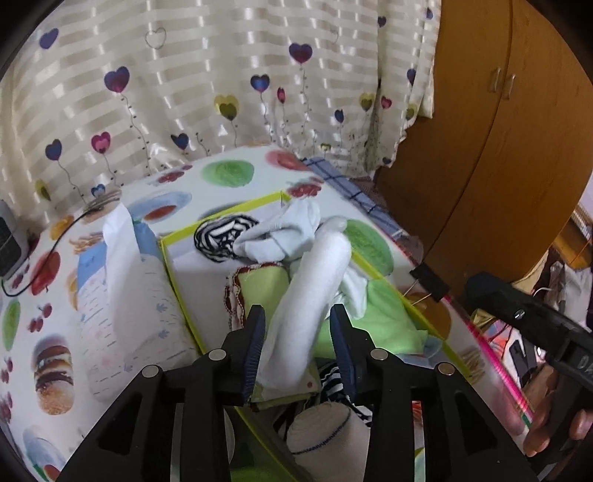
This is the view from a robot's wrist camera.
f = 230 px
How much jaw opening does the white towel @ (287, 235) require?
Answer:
39 millimetres
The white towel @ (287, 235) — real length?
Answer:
70 millimetres
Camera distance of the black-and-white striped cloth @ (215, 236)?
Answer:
209 millimetres
